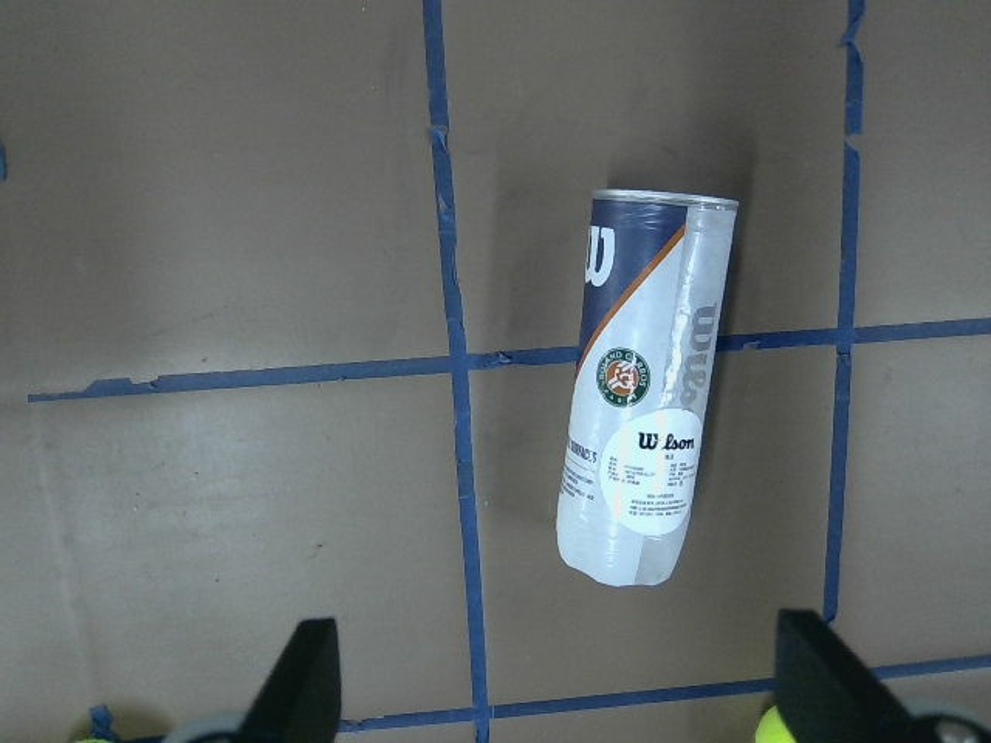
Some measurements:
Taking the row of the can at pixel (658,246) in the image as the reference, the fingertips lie below it.
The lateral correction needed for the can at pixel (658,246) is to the right.
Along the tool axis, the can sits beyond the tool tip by 8.0 inches.
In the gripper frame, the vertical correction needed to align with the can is 4.0 inches up.
